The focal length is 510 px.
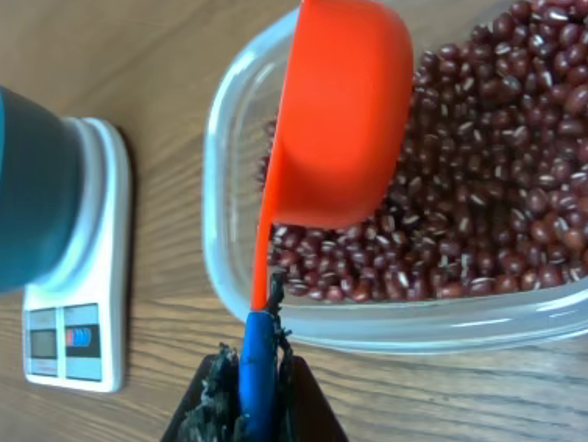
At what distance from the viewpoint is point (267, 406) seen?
0.247 ft

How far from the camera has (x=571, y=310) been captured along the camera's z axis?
0.381 feet

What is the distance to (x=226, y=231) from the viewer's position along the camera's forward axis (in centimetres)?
20.0

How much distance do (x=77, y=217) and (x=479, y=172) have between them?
0.293 meters

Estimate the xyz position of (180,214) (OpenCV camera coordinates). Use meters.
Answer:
(-0.079, -0.004, 0.347)

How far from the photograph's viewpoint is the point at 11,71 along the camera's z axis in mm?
703

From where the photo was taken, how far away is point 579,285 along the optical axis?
4.59 inches

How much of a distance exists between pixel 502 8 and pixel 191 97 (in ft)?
0.794

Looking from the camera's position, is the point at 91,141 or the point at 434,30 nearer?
the point at 434,30

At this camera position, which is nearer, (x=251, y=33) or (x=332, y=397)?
(x=332, y=397)

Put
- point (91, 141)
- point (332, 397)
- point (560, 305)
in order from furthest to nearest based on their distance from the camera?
point (91, 141), point (332, 397), point (560, 305)

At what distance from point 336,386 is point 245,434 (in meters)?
0.176

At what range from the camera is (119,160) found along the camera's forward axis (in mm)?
384

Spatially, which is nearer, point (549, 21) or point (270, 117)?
point (549, 21)

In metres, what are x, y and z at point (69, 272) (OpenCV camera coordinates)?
(-0.172, 0.039, 0.381)

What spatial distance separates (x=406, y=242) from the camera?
0.180 meters

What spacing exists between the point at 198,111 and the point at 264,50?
167 millimetres

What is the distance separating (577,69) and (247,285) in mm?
129

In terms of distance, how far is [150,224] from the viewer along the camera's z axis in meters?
0.373

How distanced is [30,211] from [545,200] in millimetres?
308

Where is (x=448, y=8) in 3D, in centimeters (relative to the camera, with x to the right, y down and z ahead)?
(5.2, -7.2, 17.0)

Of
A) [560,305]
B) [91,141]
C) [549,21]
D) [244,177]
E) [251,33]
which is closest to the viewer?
[560,305]

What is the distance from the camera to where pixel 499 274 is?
15.9cm
